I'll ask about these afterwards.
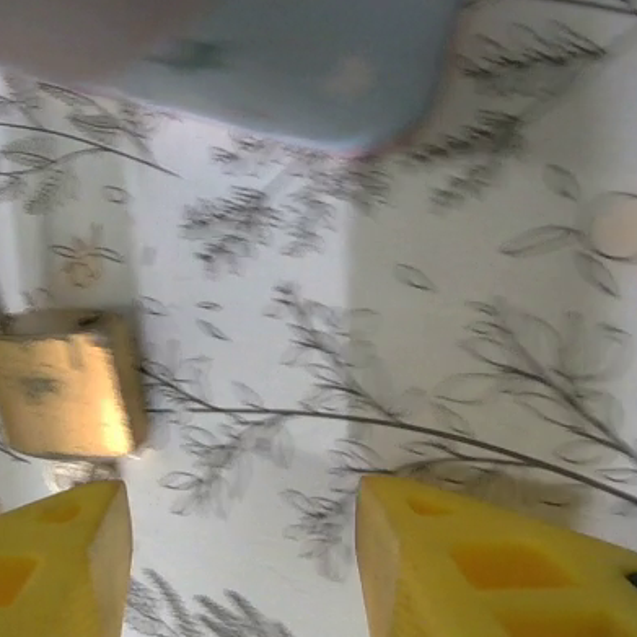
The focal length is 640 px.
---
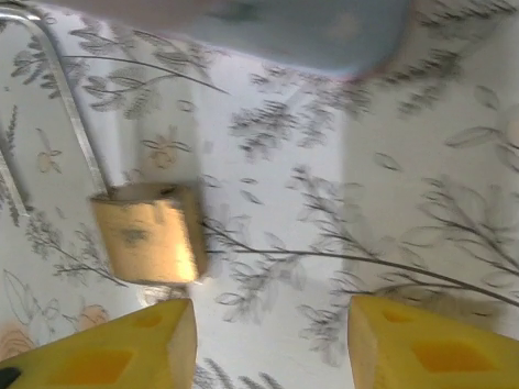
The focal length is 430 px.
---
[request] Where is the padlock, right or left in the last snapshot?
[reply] Left.
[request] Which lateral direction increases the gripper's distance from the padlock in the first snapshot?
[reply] Right.
